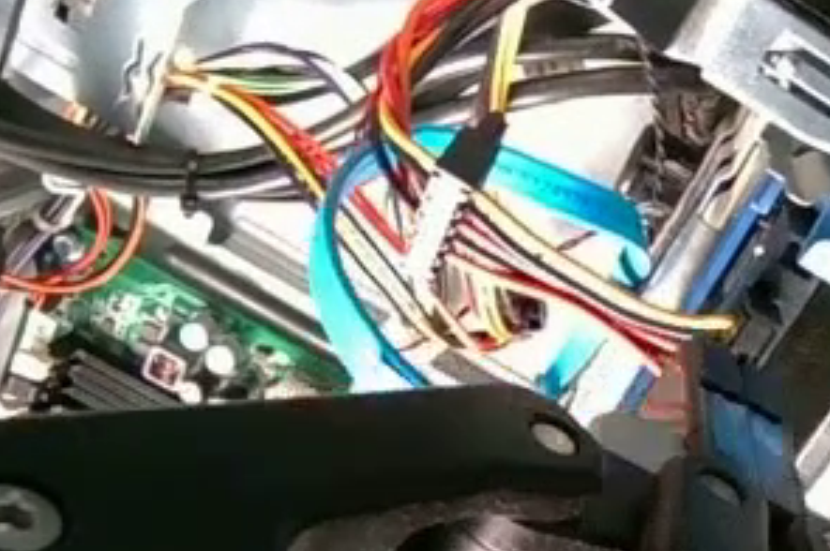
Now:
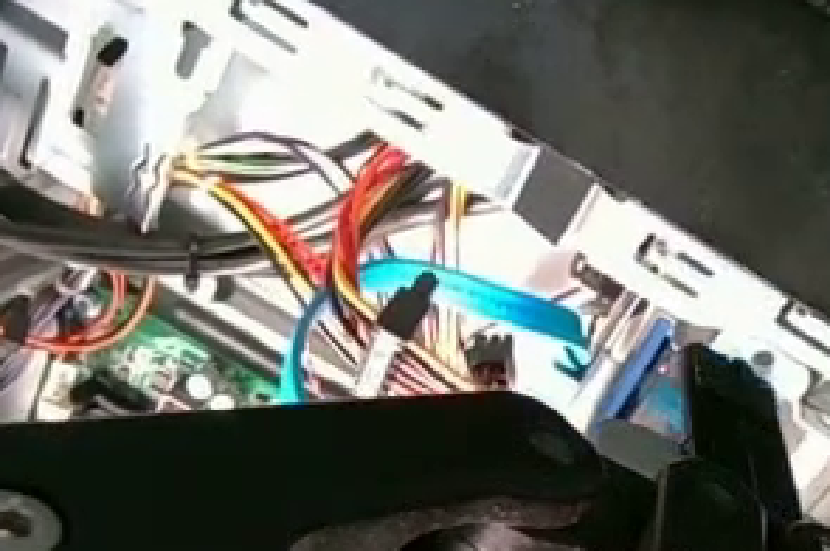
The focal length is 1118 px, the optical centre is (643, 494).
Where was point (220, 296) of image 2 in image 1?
[217, 238]
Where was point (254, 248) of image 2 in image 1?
[263, 164]
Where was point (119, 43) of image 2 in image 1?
out of view
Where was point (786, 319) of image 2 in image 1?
out of view
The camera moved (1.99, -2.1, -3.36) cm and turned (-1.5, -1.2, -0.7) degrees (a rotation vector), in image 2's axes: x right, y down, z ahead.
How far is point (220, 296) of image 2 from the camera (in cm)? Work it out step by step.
Match in image 1: (217, 238)
Lens distortion: small
Without the rotation = (217, 238) rotated by (1.5, 1.2, 0.7) degrees = (244, 204)
Shift in y = 204 − 296 = -92 px
Pixels from centre = 204 − 494 = -290 px
Depth = (focal length × move down − pixels from centre × move ahead) ÷ shift = (1118 × (-2.1) − (-290) × (-3.36)) ÷ (-92) = (-2347.8 − 974.4) ÷ (-92) = -3322.2 ÷ (-92) = 36.1 cm
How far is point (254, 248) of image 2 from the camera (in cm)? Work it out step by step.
Match in image 1: (263, 164)
Lens distortion: small
Without the rotation = (263, 164) rotated by (1.5, 1.2, 0.7) degrees = (290, 130)
Shift in y = 130 − 248 = -118 px
Pixels from centre = 130 − 494 = -364 px
Depth = (focal length × move down − pixels from centre × move ahead) ÷ shift = (1118 × (-2.1) − (-364) × (-3.36)) ÷ (-118) = (-2347.8 − 1223.04) ÷ (-118) = -3570.84 ÷ (-118) = 30.3 cm
